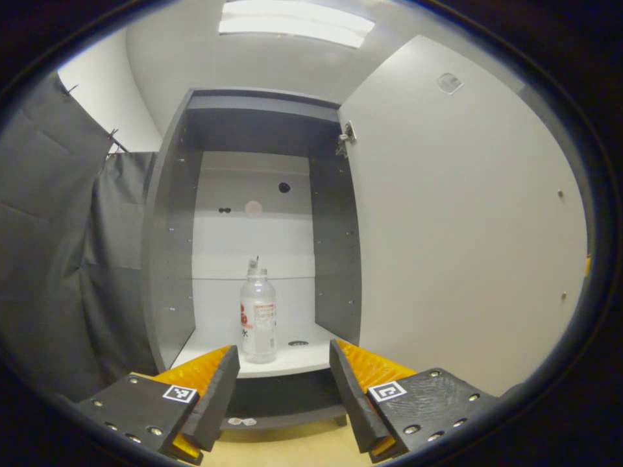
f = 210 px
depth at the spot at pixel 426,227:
24 centimetres
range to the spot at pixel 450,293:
19 centimetres
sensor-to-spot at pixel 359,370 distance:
10 centimetres
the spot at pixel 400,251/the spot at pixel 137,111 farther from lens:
The spot at pixel 137,111
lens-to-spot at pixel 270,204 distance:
60 centimetres
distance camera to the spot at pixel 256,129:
45 centimetres
